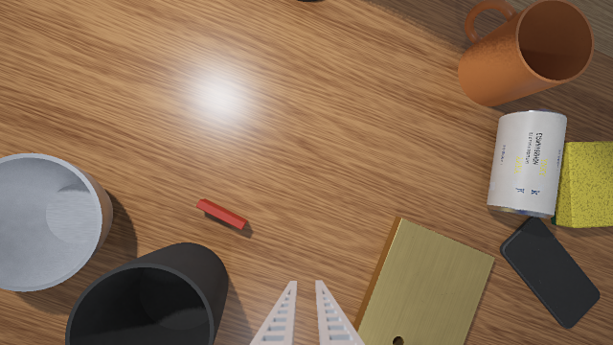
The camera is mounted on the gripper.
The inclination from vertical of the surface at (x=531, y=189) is 63 degrees.
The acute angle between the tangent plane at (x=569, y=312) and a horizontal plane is 0 degrees.
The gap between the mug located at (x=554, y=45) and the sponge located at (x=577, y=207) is 8.3 cm.
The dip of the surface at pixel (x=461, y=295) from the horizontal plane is 0 degrees.
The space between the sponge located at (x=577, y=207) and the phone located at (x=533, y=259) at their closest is 1.2 cm.
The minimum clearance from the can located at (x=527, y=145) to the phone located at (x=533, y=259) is 1.9 cm.
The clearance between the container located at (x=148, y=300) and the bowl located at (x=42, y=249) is 2.7 cm.
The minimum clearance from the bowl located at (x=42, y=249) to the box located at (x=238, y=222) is 8.1 cm.
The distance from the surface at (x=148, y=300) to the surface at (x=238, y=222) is 13.8 cm.
